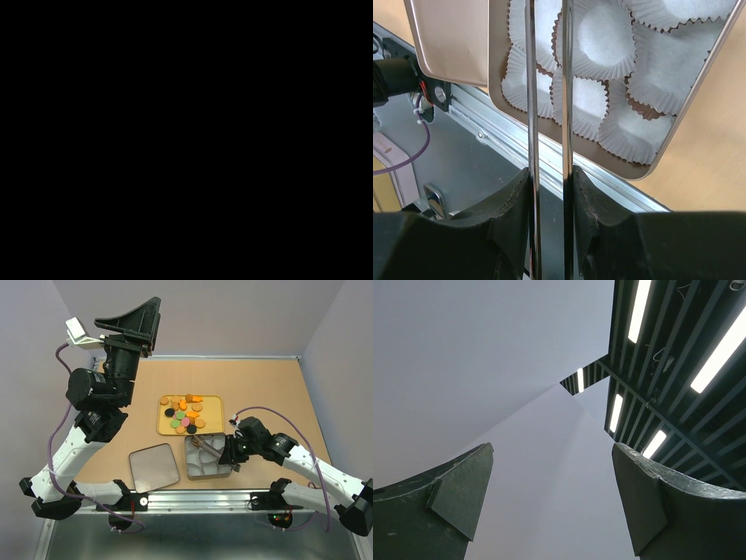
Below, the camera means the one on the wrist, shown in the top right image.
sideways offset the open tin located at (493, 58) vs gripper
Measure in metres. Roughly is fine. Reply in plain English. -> Measured left/right from the fingertips, the open tin located at (493, 58) sits 0.06 m to the left.
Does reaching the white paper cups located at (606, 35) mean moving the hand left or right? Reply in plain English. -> To line up with the white paper cups located at (606, 35), the gripper must shift right.
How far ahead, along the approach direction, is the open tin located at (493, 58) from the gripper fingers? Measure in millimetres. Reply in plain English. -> Along the tool axis, the open tin located at (493, 58) sits beyond the tool tip by 140 mm.
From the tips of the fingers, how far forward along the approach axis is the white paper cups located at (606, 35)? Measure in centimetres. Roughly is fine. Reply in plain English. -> In the pointing direction, the distance still to close between the jaws and the white paper cups located at (606, 35) is 10 cm.
